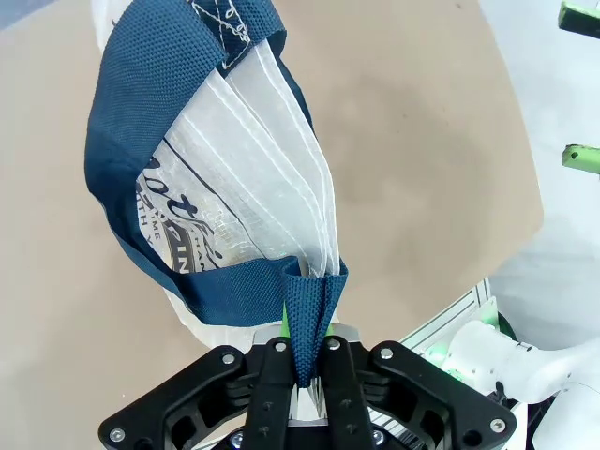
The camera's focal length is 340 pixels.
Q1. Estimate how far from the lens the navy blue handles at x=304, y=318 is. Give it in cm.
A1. 10.6

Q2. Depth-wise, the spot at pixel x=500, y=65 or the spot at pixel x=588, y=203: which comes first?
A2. spot at pixel x=500, y=65

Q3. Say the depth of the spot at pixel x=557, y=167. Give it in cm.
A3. 89.0

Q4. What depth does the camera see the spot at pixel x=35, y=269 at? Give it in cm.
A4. 29.7

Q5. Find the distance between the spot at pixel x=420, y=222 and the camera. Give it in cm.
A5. 45.1

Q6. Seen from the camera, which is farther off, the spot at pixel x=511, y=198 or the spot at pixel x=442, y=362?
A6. spot at pixel x=442, y=362

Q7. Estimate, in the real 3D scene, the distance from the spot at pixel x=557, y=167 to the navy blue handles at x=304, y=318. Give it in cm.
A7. 118.5

